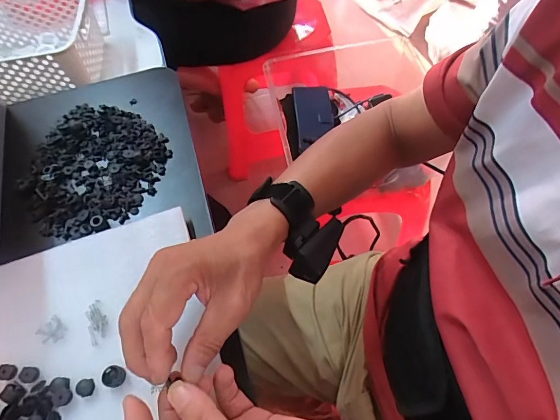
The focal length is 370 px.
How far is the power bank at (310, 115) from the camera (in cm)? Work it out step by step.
Endpoints: (297, 87), (304, 150)
Actual span ≈ 13.3 cm
Apparent span = √((304 − 297)² + (150 − 87)²) = 63 px
Distance = focal length × actual span ÷ apparent span = 370 × 13.3 ÷ 63 = 78.1 cm
